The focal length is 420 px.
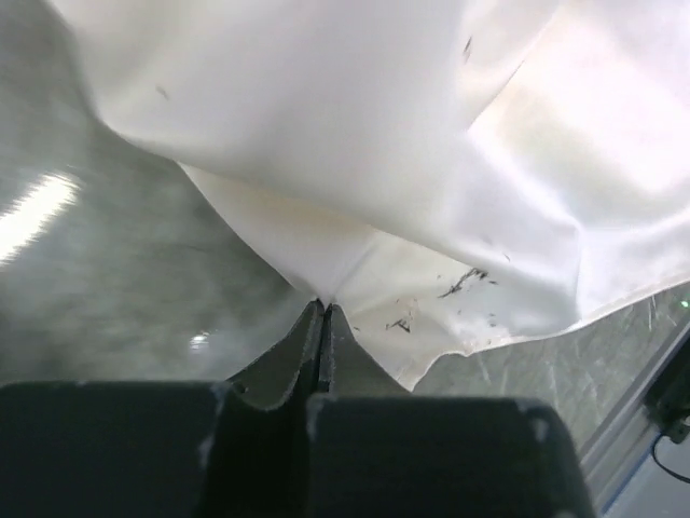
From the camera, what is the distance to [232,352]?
0.600 feet

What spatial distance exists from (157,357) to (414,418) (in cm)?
16.2

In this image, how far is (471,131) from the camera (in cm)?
19.2

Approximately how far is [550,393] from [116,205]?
27.5cm

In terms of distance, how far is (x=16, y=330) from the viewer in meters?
0.148

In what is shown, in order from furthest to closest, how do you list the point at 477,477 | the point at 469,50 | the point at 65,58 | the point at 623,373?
the point at 623,373 → the point at 469,50 → the point at 65,58 → the point at 477,477

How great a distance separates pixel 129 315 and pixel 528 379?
232 mm

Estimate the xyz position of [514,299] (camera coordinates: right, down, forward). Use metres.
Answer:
(0.088, 0.019, 0.216)

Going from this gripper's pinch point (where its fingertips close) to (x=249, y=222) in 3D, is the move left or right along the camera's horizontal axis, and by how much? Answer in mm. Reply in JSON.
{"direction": "left", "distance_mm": 31}

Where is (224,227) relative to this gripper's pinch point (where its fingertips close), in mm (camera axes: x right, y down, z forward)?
(-42, -32, 21)

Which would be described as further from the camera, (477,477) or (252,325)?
(252,325)

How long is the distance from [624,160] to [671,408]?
22.8 cm

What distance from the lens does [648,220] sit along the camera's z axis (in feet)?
0.797

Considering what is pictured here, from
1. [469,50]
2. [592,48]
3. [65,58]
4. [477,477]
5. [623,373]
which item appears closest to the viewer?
[477,477]

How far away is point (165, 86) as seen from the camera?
0.146 m

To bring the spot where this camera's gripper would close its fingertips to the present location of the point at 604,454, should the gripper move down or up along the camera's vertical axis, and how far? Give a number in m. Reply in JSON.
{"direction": "down", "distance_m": 0.131}

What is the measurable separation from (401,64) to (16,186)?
144 millimetres

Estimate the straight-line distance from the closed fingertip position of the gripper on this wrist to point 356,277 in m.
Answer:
0.031

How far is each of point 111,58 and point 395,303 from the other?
0.144 m

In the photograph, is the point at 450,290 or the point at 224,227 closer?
the point at 224,227

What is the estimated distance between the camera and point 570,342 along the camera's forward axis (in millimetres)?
276

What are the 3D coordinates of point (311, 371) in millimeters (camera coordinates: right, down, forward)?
(-7, 23, 89)

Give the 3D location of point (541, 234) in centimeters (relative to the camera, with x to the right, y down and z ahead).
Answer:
(10.1, -1.4, 21.3)

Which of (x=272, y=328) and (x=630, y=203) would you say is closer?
(x=272, y=328)

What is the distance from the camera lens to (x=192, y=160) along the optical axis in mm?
152

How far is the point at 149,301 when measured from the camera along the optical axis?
16.4 cm

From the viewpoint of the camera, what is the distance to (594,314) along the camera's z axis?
9.93 inches
